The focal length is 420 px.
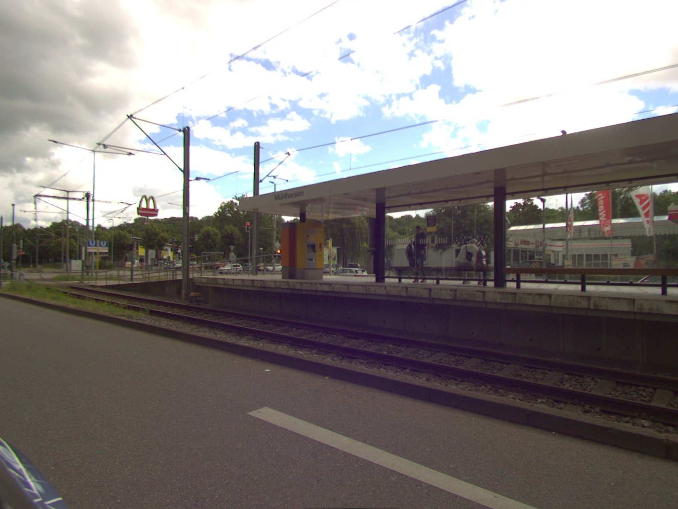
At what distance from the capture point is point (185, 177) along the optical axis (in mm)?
18628

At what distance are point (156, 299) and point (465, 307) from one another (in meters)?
16.1

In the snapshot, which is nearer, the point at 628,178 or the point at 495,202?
the point at 628,178

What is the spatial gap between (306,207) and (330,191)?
2196 mm

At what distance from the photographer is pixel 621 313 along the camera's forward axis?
6346 mm

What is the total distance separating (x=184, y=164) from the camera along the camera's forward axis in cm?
1865

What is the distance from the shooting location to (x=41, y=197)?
126 feet

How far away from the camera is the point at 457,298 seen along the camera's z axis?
825 cm

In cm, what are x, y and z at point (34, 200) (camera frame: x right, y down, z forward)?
(-2734, -469, 3914)

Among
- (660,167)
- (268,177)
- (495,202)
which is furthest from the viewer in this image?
(268,177)

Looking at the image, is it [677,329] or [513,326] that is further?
[513,326]

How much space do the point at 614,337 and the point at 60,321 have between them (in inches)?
495

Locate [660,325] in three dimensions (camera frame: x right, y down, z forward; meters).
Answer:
(5.07, 1.09, 6.47)

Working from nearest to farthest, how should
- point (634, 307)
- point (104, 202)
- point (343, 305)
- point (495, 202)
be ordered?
point (634, 307) < point (495, 202) < point (343, 305) < point (104, 202)

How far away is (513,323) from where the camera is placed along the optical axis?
8.12 meters

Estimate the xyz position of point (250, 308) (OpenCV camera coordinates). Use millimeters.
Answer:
(-3047, 1793, 14684)

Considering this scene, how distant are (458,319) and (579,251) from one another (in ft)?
198

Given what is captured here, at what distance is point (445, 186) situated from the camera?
997 cm

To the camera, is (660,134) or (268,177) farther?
(268,177)

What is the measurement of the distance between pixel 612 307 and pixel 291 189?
887 cm

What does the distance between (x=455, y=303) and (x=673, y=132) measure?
442 centimetres

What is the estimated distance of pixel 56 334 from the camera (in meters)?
9.10

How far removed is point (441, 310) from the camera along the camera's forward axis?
9273 millimetres
